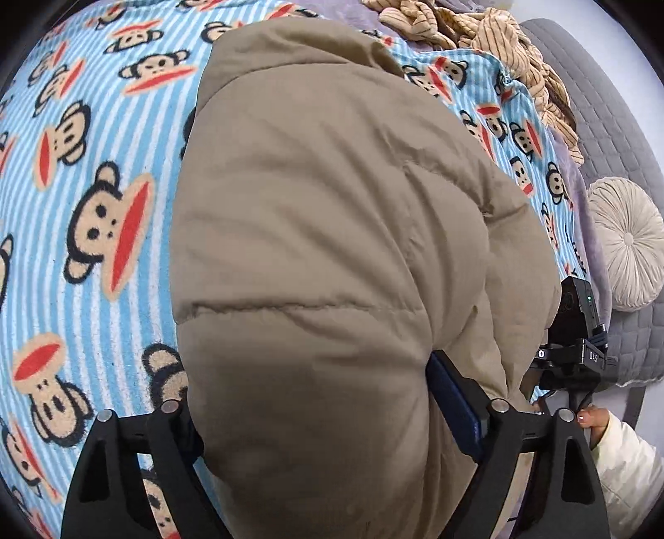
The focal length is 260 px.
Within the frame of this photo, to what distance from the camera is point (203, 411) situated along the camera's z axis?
6.2 centimetres

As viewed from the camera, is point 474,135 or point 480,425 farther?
point 474,135

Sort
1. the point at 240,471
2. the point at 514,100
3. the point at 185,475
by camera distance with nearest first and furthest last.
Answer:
1. the point at 185,475
2. the point at 240,471
3. the point at 514,100

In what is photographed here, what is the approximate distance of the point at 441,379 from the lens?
0.261 feet

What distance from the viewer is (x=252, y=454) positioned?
0.200ft

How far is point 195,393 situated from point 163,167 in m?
0.150

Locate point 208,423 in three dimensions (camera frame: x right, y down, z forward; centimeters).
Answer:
(-3.7, 4.2, 6.1)

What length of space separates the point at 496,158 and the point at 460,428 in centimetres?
37.3

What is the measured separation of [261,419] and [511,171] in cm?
44.2

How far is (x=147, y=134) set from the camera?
12.3cm

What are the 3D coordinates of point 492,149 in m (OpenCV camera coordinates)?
(0.233, -0.199, 0.286)

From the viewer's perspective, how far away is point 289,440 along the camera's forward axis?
6.2 cm

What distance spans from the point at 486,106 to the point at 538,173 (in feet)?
0.536

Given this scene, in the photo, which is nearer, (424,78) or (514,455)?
(514,455)

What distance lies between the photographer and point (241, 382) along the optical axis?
0.199 feet

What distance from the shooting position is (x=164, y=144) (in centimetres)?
13.1

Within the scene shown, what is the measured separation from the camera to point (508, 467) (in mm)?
39
